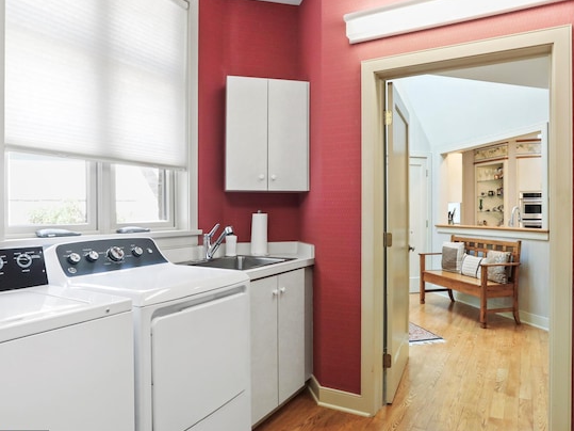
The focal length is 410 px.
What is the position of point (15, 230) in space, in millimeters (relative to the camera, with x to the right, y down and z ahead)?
(-1208, 66, 1887)

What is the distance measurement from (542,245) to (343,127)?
302cm

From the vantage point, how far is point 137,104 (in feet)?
7.65

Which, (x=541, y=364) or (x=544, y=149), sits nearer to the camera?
(x=541, y=364)

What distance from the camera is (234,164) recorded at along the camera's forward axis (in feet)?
8.67

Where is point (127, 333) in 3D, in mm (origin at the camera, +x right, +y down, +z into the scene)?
(-509, 375, 1348)

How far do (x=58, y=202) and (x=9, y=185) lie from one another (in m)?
0.23

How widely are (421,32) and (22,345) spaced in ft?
7.27

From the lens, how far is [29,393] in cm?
109

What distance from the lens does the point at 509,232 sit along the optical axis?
15.0 ft

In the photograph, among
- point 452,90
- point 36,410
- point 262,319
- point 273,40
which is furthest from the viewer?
point 452,90

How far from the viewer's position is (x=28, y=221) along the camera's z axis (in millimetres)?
1982

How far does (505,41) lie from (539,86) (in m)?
2.45

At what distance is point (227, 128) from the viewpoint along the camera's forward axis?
262cm

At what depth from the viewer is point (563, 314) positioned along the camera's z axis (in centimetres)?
185

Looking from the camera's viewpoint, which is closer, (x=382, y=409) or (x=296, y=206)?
(x=382, y=409)

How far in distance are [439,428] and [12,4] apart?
2923 millimetres

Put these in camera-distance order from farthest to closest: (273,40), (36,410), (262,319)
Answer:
1. (273,40)
2. (262,319)
3. (36,410)

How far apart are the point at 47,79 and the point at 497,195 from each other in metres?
7.68

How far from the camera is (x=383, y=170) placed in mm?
2419

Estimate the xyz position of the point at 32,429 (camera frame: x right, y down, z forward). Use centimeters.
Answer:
(-64, 54, 109)

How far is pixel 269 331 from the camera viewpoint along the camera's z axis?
2.30 m

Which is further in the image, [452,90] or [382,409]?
[452,90]
